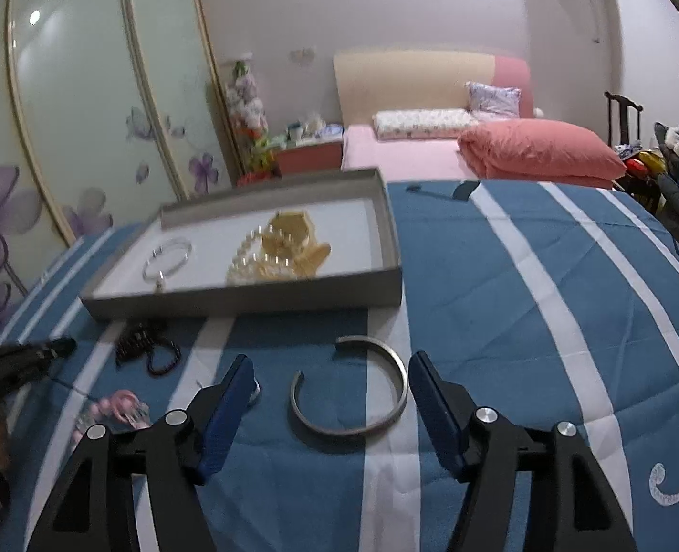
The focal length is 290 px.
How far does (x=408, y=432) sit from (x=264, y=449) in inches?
3.05

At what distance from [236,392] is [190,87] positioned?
205.5 cm

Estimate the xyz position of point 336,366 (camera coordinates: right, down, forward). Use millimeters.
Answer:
(-2, 55, 174)

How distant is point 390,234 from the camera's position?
0.252 m

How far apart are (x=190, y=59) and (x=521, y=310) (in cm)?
218.9

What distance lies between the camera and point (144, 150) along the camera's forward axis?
1140mm

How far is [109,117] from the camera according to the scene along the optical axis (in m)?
0.865

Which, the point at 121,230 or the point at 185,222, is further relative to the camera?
the point at 121,230

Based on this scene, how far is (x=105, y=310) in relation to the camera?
0.229 meters

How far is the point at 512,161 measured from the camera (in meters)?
0.868

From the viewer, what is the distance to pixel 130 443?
5.8 cm

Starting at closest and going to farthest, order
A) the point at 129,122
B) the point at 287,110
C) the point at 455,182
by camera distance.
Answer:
the point at 455,182 < the point at 129,122 < the point at 287,110

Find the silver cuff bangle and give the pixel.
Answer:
(351, 386)

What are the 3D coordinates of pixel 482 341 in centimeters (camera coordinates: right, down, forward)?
(9.2, 4.1, 16.9)

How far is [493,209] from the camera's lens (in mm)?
295

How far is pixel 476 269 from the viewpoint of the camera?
22.3 centimetres

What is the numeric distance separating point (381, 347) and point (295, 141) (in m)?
1.901

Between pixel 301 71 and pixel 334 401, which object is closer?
pixel 334 401
